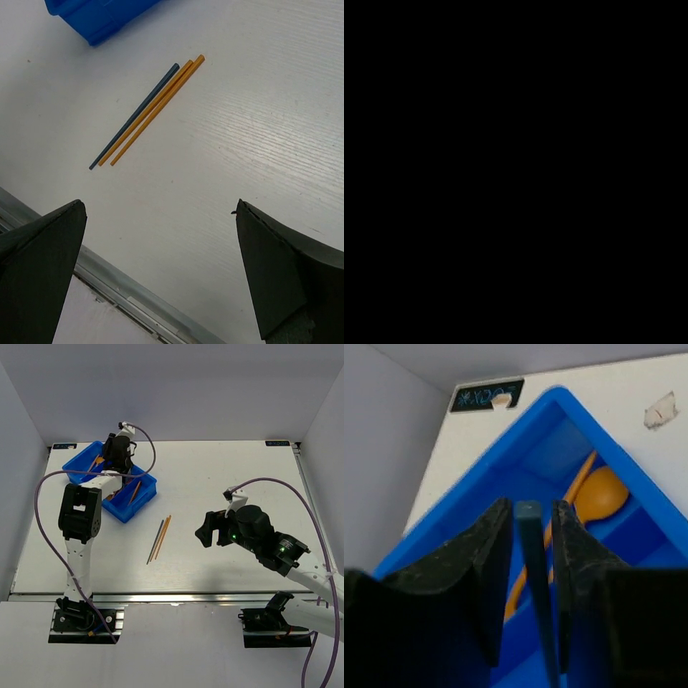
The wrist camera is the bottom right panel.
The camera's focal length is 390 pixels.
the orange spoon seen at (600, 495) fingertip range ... 13 centimetres
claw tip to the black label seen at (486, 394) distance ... 29 centimetres
